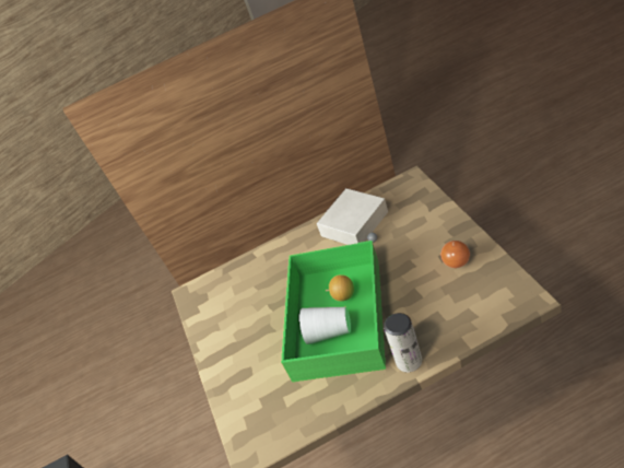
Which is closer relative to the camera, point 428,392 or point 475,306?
point 475,306

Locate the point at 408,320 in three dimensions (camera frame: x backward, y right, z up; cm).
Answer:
(-115.7, 18.1, -16.3)

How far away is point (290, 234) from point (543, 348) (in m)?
1.104

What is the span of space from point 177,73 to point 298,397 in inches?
32.19

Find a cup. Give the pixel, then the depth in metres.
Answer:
(324, 323), 1.295 metres

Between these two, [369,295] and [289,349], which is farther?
[369,295]

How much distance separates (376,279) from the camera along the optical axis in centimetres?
136.9

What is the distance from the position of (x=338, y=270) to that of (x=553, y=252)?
132.3 centimetres

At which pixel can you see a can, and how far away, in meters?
[403,342], 1.161 meters

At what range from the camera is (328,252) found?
1.443 metres

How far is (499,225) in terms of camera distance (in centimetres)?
262.9

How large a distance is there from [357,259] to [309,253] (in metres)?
0.115

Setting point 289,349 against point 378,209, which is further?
point 378,209

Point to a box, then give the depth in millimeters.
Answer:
[352, 217], 1534 millimeters

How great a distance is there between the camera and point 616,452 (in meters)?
1.853

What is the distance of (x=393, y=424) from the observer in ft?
6.961

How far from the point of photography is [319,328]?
129.5cm

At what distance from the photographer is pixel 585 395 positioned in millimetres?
2004

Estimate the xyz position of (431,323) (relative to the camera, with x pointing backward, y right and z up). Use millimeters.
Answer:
(-1303, 252, -189)

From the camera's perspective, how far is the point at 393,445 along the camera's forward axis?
6.787 feet
